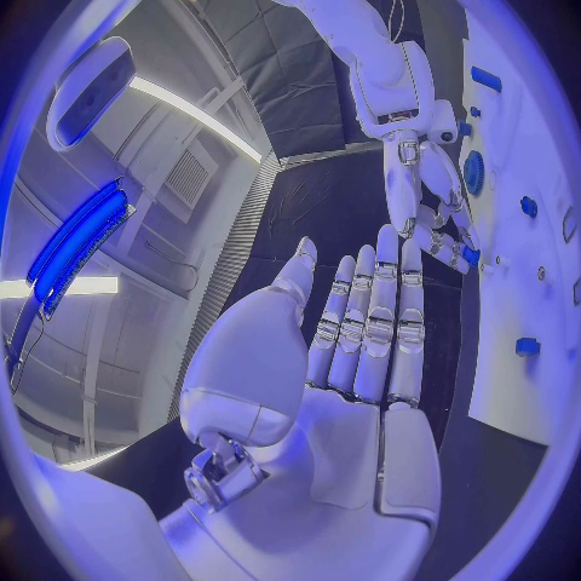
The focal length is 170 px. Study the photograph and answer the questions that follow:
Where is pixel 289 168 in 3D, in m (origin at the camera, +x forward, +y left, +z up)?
(1.326, 0.030, 0.894)

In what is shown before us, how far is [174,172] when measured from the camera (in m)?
1.422

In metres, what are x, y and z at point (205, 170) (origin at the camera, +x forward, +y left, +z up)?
(1.721, 1.143, 1.266)

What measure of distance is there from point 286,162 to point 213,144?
3.916ft

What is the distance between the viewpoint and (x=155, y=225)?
4.723 feet

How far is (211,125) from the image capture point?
3.498 feet

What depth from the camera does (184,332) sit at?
4.781 feet

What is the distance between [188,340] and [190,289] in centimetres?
50.3

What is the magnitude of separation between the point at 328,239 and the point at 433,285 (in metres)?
0.603

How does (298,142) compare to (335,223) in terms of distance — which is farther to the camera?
(298,142)

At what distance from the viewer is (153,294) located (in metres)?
1.448

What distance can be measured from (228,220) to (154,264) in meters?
1.001

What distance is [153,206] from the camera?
134.9 cm

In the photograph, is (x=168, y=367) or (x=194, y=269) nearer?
(x=168, y=367)

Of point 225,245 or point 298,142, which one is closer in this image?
point 298,142

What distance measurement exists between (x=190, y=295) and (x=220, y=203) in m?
0.999

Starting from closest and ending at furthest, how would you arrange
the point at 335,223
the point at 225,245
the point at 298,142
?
the point at 335,223, the point at 298,142, the point at 225,245

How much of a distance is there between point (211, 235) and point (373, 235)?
1.722m

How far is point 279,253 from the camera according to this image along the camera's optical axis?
3.575ft

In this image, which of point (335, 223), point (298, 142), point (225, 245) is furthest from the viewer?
point (225, 245)

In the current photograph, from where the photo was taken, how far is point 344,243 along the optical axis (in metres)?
0.867

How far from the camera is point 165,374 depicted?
131.7 cm

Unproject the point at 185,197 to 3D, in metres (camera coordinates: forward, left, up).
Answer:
(1.636, 1.325, 0.927)
